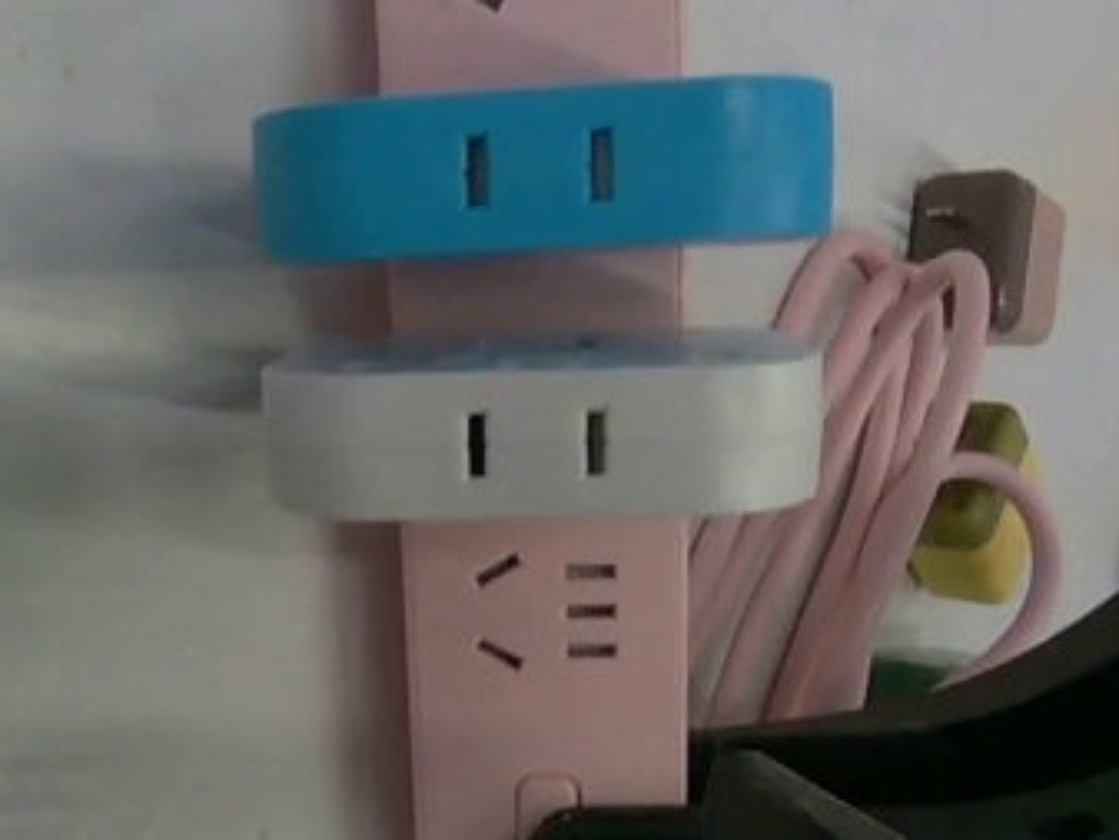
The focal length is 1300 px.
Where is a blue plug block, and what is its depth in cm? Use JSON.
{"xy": [722, 154], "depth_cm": 13.1}
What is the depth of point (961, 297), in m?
0.309
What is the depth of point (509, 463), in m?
0.143
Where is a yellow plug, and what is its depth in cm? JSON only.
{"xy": [971, 549], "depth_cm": 33.8}
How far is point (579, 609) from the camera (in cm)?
20.1
